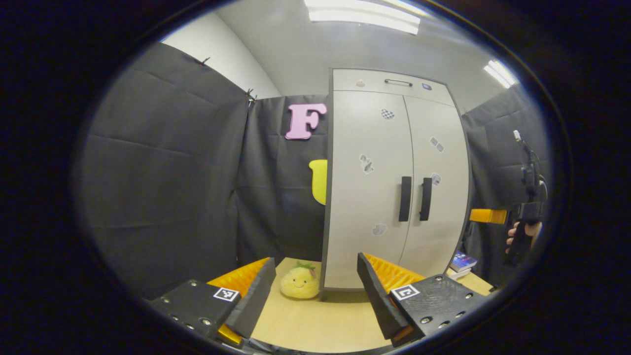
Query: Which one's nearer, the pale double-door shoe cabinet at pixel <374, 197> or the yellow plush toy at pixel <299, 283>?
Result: pale double-door shoe cabinet
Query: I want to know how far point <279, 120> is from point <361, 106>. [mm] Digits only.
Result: 752
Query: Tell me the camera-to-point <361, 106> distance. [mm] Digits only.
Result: 470
